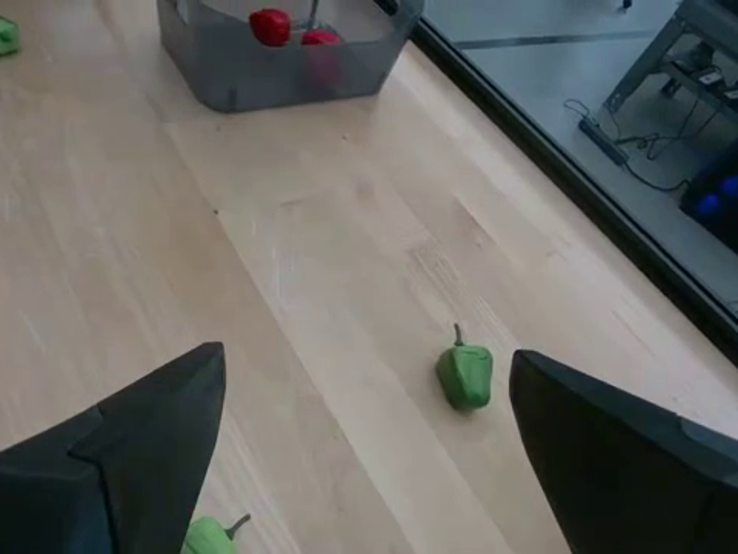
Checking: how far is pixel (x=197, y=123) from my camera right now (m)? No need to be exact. 0.37 m
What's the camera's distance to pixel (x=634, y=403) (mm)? 84 mm
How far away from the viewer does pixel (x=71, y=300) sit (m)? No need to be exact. 0.25 m
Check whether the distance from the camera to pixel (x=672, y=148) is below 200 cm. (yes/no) no
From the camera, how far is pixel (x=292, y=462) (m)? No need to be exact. 0.24 m
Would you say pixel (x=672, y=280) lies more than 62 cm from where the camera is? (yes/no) no
